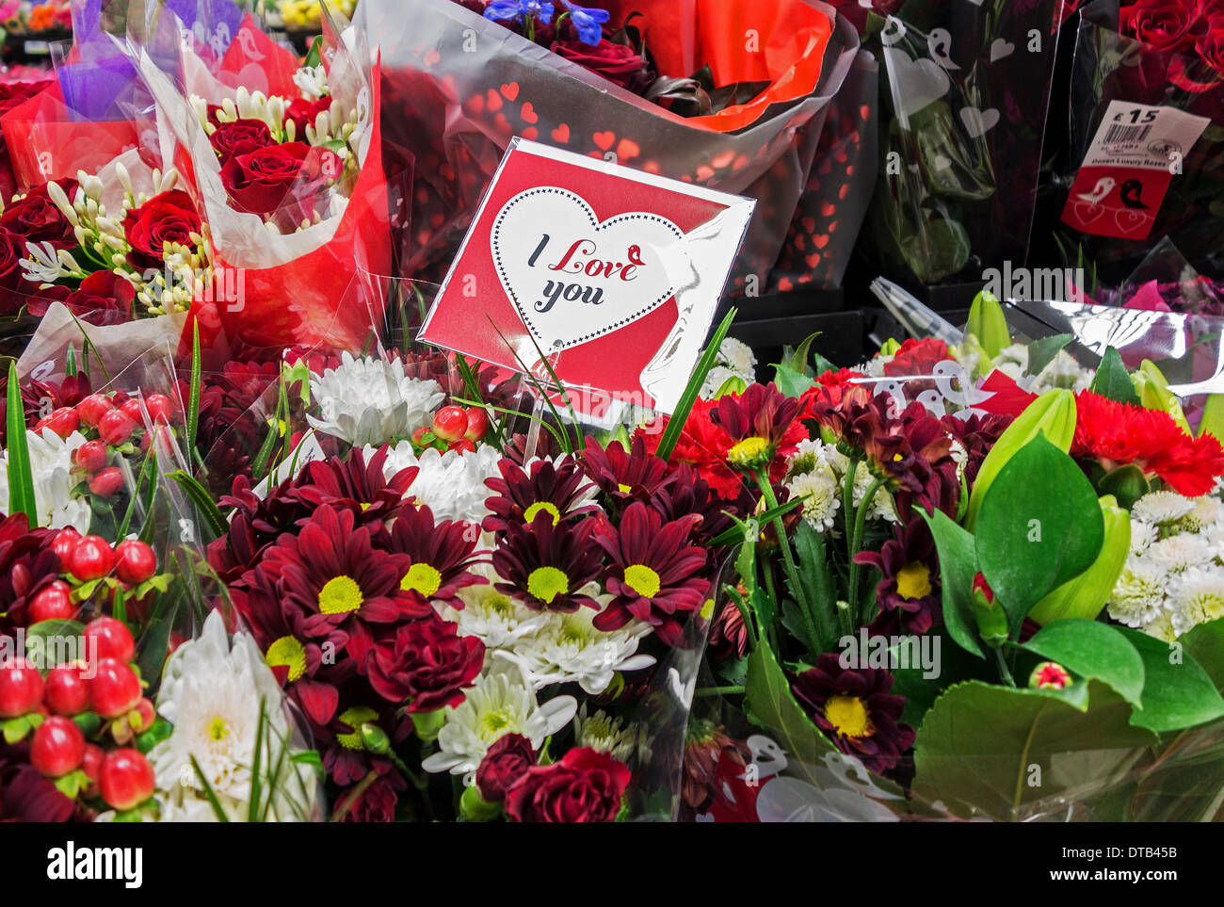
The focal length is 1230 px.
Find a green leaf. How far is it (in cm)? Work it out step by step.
Position in the image: (1022, 750)
Endpoints: (914, 759), (1154, 737)
Size in pixels = sqrt((1154 - 914)^2 + (759 - 737)^2) = 241 px
True size: about 8.7 cm
Depth = focal length * true size / size in pixels = 1230 * 8.7 / 241 = 44.4 cm
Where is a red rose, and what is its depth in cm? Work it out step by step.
Position in the image: (571, 789)
Endpoints: (506, 804), (629, 776)
Size in pixels = sqrt((629 - 506)^2 + (804 - 776)^2) = 126 px
True size: about 4.3 cm
Depth = focal length * true size / size in pixels = 1230 * 4.3 / 126 = 42.0 cm
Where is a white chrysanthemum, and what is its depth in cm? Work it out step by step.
Position in the image: (223, 731)
Endpoints: (208, 616), (243, 819)
Size in pixels = sqrt((243 - 208)^2 + (819 - 616)^2) = 206 px
True size: about 7.0 cm
Depth = focal length * true size / size in pixels = 1230 * 7.0 / 206 = 41.8 cm
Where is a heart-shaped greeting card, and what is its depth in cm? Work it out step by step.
Position in the image: (588, 278)
Endpoints: (442, 285), (731, 266)
Size in pixels = sqrt((731 - 442)^2 + (285 - 266)^2) = 290 px
True size: about 16.5 cm
Depth = focal length * true size / size in pixels = 1230 * 16.5 / 290 = 70.0 cm
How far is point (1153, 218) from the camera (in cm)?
97.3
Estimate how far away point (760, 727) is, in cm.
47.5
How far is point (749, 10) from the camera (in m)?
0.895
